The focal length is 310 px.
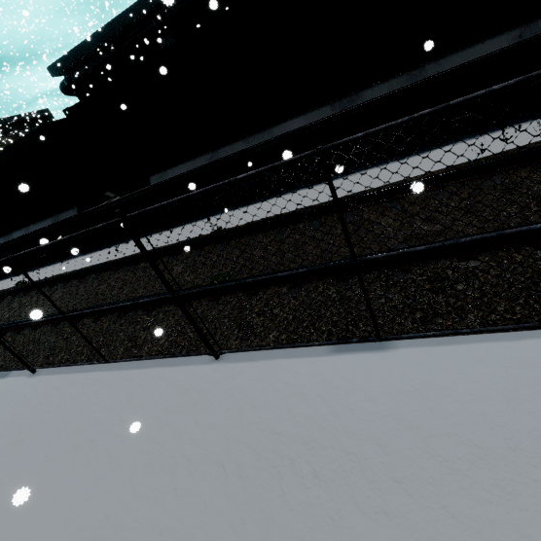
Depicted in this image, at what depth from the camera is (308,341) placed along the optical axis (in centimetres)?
373

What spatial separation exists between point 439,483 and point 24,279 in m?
15.2

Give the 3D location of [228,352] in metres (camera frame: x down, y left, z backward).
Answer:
(1.05, 0.54, -4.03)

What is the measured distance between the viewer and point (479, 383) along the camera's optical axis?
260 cm

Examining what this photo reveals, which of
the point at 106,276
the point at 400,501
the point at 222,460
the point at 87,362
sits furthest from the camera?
the point at 106,276

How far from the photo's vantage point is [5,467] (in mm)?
4601

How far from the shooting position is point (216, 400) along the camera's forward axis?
378 centimetres

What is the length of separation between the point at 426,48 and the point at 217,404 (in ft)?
15.9

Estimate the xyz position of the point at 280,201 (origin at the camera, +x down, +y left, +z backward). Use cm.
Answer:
(-176, -26, -786)

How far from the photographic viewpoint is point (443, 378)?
275cm

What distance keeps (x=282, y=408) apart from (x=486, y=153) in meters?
5.94

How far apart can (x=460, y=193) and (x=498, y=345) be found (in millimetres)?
2973

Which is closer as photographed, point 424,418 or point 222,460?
point 424,418

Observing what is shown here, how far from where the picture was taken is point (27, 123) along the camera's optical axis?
5458 centimetres

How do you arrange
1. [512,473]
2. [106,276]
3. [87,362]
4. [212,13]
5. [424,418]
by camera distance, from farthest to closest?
[212,13] > [106,276] > [87,362] > [424,418] > [512,473]

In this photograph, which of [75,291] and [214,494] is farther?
[75,291]

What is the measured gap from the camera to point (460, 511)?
2117 mm

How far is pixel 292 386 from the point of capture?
335cm

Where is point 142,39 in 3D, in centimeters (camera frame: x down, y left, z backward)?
(-1646, 910, -2156)

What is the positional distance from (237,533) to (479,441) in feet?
6.91

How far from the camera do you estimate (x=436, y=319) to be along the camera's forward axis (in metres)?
3.24

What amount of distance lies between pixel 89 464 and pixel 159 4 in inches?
1077

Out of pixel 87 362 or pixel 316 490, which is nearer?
pixel 316 490
